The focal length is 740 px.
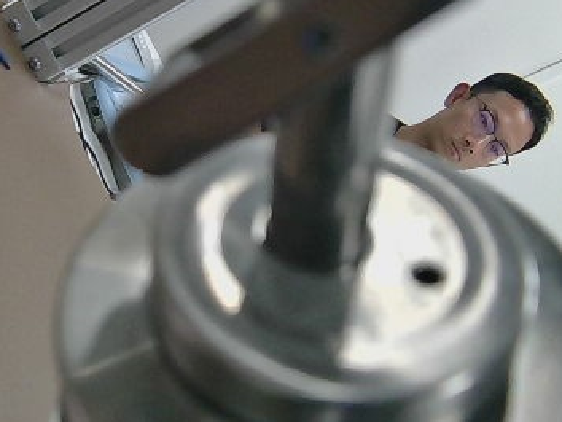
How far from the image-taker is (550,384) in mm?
120

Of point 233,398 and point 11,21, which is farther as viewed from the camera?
point 11,21

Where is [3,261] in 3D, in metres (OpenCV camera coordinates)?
(-0.163, 0.030, 0.423)

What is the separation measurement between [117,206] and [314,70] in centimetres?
5.6

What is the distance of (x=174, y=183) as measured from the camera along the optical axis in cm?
12.9

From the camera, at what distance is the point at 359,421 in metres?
0.106

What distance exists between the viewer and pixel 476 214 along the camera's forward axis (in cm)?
13.0

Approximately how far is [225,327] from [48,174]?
0.433m

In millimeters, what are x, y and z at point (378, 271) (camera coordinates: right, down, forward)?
(15, 10, 121)

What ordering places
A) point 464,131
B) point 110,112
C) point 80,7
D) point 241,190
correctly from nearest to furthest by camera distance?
point 241,190 < point 80,7 < point 110,112 < point 464,131

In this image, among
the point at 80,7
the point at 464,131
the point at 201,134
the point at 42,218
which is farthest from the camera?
the point at 464,131

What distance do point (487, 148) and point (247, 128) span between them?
5.251 ft

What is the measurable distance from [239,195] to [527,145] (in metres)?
1.646

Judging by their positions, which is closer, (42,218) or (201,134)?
(201,134)

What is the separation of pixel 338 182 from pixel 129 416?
47 mm

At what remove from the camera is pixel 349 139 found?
10.7 centimetres

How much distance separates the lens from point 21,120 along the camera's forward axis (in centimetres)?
50.7

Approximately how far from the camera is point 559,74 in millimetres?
2337

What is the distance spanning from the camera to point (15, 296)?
16.53 inches

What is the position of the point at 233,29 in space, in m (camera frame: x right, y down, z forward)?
(-0.006, -0.025, 0.100)

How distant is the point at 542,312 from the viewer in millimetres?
129

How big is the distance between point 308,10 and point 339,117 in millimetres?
17

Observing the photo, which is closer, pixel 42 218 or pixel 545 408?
pixel 545 408
